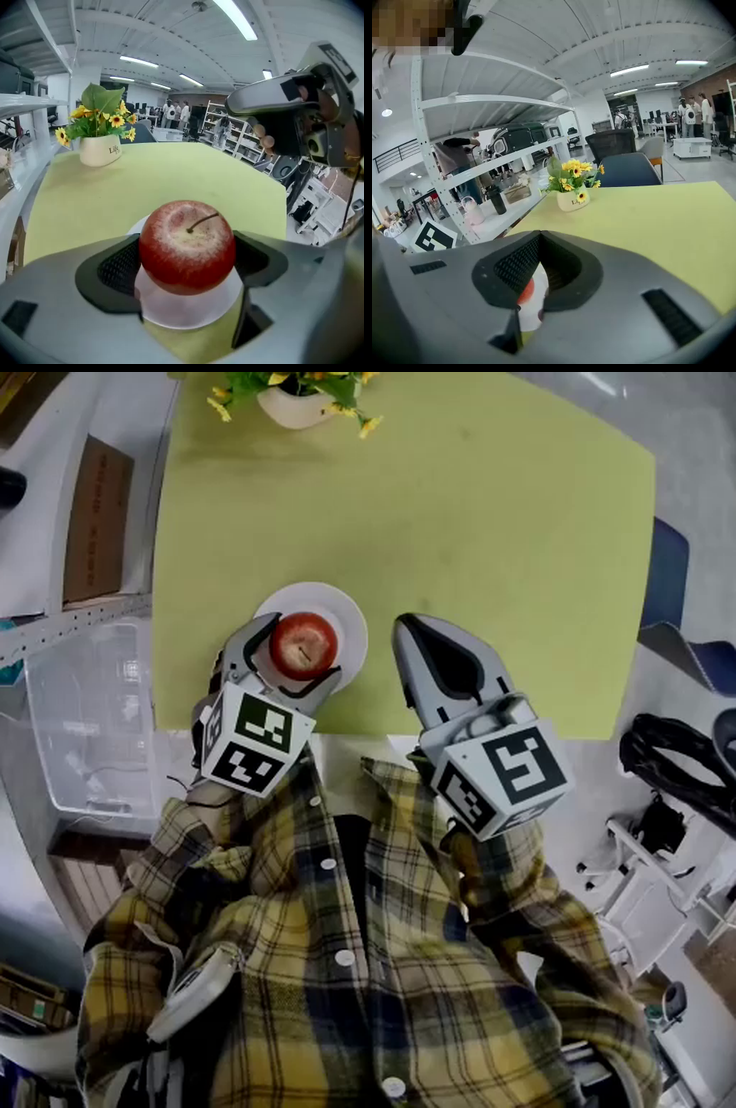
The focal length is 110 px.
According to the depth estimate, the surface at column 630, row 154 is 63 cm from the camera.
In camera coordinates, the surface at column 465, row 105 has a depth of 42 cm.
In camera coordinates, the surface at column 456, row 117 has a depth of 52 cm.
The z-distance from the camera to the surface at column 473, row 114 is 63 cm.
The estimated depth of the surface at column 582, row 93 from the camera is 434 cm.
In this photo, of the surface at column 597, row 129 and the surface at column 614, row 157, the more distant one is the surface at column 597, row 129.
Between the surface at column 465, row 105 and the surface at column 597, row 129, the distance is 557 cm.
